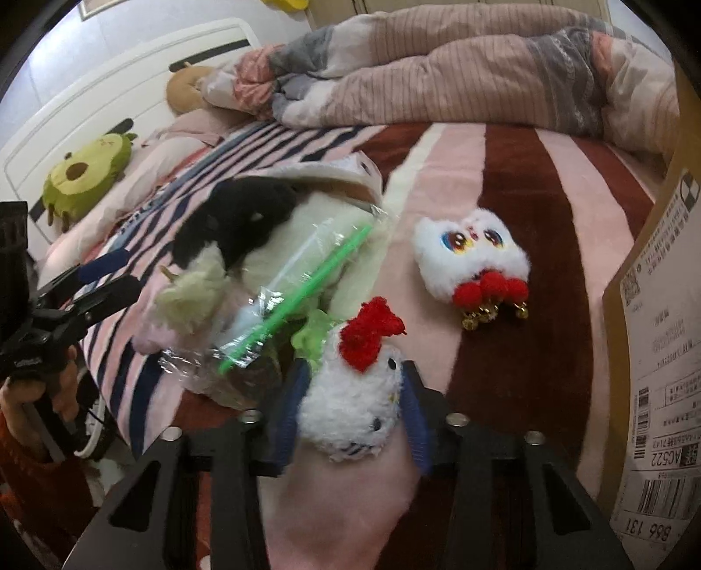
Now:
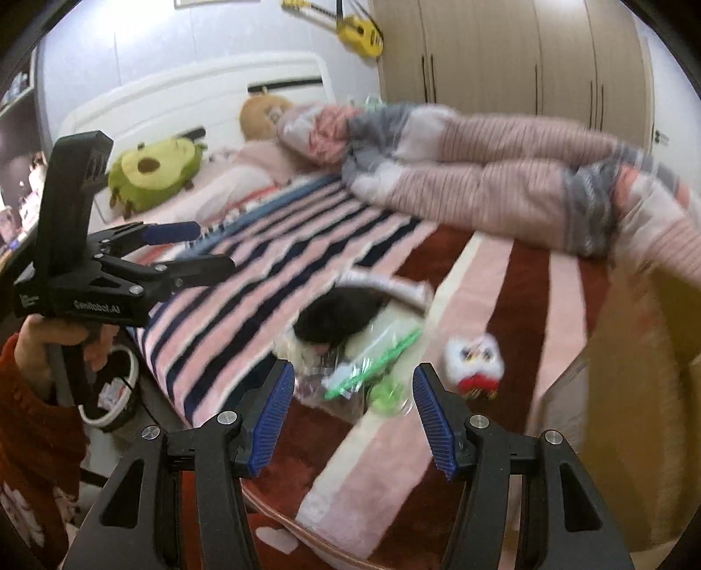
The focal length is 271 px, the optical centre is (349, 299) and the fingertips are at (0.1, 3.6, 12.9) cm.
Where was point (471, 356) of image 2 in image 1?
[465, 243]
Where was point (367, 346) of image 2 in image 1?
[281, 268]
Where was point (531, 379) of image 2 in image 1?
[578, 279]
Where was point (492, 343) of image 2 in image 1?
[493, 220]
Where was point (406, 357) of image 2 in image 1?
[356, 275]
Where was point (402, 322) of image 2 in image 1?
[334, 218]
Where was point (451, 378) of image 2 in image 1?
[436, 286]
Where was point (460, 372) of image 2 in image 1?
[451, 274]
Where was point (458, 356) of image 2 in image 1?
[443, 245]
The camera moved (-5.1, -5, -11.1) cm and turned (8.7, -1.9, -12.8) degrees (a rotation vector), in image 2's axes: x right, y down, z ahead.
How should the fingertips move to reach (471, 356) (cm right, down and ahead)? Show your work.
Same point in image 1: (465, 243)
Lens distortion: too large to triangulate
Depth ≈ 23.3 cm
Right of the camera ≈ 11.6 cm
Down from the camera ≈ 5.4 cm
From the fingertips = (right, down, depth) - fingertips = (11.6, 5.4, 23.3) - (0.1, 3.6, 12.9) = (11.5, 1.8, 10.4) cm
Would closing now pinch that exact spot? no
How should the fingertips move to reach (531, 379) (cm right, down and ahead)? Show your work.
Same point in image 1: (578, 279)
Lens distortion: large, but it mostly cancels out here
Without the rotation = (578, 279) rotated by (-8.7, 1.9, 12.8) degrees = (591, 375)
Disparity in x = 591 - 531 = 60 px
Pixels from centre = 591 - 349 = 242 px
Depth = (focal length * move right - pixels from centre * move ahead) / disparity = (271 * (-5.1) - 242 * (-11.1)) / 60 = (-1382.1 - (-2686.2)) / 60 = 1304.1 / 60 = 21.7 cm
Right of the camera ≈ 18.3 cm
Down from the camera ≈ 8.1 cm
From the fingertips = (right, down, depth) - fingertips = (18.3, 8.1, 21.7) - (0.1, 3.6, 12.9) = (18.2, 4.5, 8.8) cm
Would closing now pinch that exact spot? no
